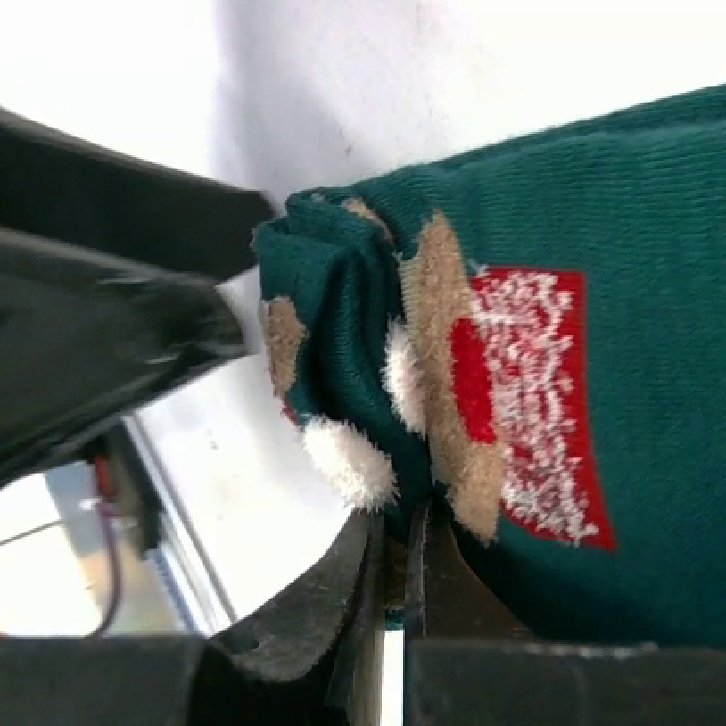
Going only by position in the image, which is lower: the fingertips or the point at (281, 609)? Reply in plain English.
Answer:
In the image, the point at (281, 609) appears lower than the fingertips.
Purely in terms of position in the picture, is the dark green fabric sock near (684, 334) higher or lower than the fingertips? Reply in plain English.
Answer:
The dark green fabric sock near (684, 334) is higher in the picture.
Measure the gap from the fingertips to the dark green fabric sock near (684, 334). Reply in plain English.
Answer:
The gap between the jaw tips and the dark green fabric sock near (684, 334) is about 3.2 in.
